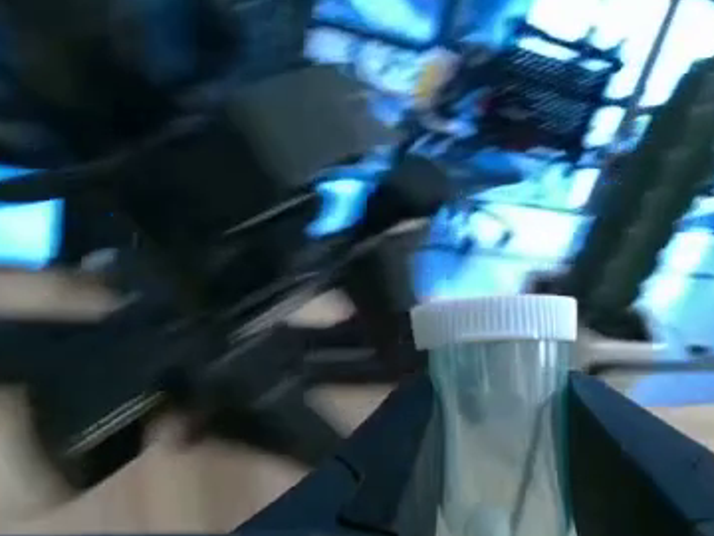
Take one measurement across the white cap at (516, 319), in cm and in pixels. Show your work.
Physical size ≈ 2.6 cm
Endpoints: (413, 325), (576, 316)
Apparent size = √((576 − 413)² + (325 − 316)²) = 163 px
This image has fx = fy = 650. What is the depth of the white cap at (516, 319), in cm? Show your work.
Distance from the camera = focal length × physical size ÷ apparent size = 650 × 2.6 ÷ 163 = 10.4 cm
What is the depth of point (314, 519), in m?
0.06
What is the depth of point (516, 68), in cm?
328.5
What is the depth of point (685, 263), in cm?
430.5
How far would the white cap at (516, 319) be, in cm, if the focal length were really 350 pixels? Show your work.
Distance from the camera = focal length × physical size ÷ apparent size = 350 × 2.6 ÷ 163 = 5.6 cm
